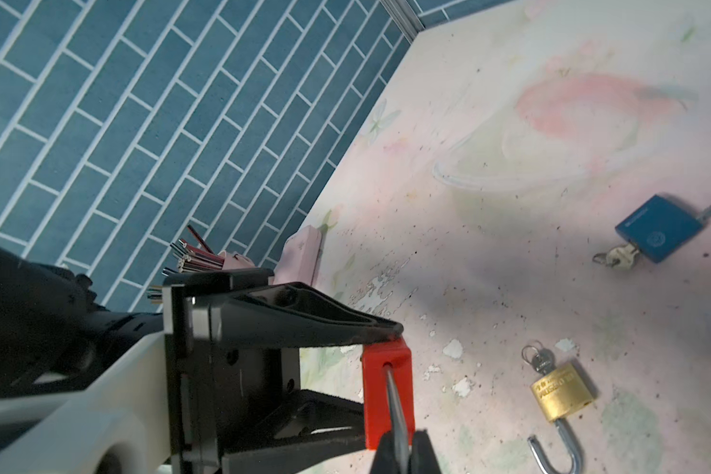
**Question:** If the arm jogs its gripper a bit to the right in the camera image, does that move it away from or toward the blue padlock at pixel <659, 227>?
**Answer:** toward

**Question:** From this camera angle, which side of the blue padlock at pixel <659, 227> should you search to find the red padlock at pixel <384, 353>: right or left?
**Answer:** left

